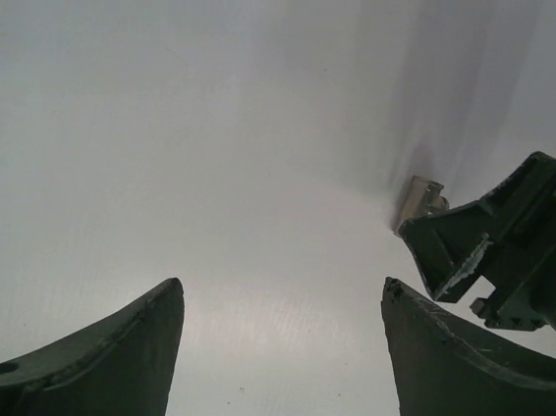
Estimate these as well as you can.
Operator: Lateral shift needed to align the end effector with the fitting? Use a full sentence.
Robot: I need to move sideways to line up with the fitting, and the move is 11.5 cm to the right.
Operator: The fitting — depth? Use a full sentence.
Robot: The fitting lies at roughly 33.7 cm from the camera.
